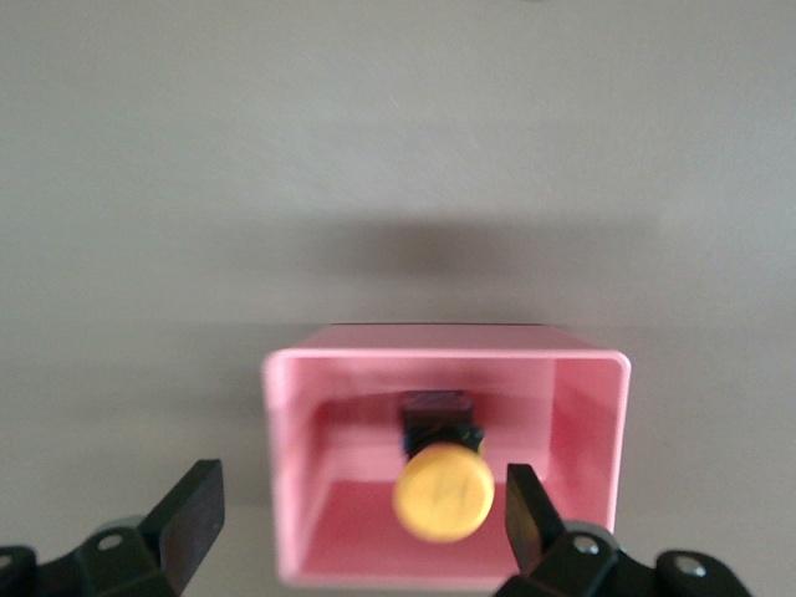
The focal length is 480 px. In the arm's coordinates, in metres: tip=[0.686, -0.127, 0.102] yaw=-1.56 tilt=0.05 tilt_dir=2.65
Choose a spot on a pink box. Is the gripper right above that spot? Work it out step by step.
Pink box: at (585, 424)
Where the gripper would land: (384, 379)
Gap right in the image ~ 0.097 m
Gap up in the image ~ -0.010 m
Image right, in the arm's axes = (cos(yaw), sin(yaw)) = (cos(-1.56), sin(-1.56)) = (0.011, -1.000)
Image up, in the arm's axes = (-sin(yaw), cos(yaw)) = (1.000, 0.011)
Move = gap right * image right + gap up * image up = 0.097 * (0.011, -1.000) + (-0.010) * (1.000, 0.011) = (-0.009, -0.097) m
Goal = tip + move = (0.686, -0.127) + (-0.009, -0.097) = (0.677, -0.224) m
Distance to move = sqrt((-0.009)**2 + (-0.097)**2) = 0.097 m
Lined up (within 0.02 m)? 0.097 >= 0.02, so no
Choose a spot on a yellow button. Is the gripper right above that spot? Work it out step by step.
Yellow button: at (444, 491)
Where the gripper would land: (384, 379)
Gap right in the image ~ 0.028 m
Gap up in the image ~ -0.021 m
Image right, in the arm's axes = (cos(yaw), sin(yaw)) = (cos(-1.56), sin(-1.56)) = (0.011, -1.000)
Image up, in the arm's axes = (-sin(yaw), cos(yaw)) = (1.000, 0.011)
Move = gap right * image right + gap up * image up = 0.028 * (0.011, -1.000) + (-0.021) * (1.000, 0.011) = (-0.021, -0.028) m
Goal = tip + move = (0.686, -0.127) + (-0.021, -0.028) = (0.665, -0.155) m
Distance to move = sqrt((-0.021)**2 + (-0.028)**2) = 0.035 m
Lined up (within 0.02 m)? 0.035 >= 0.02, so no
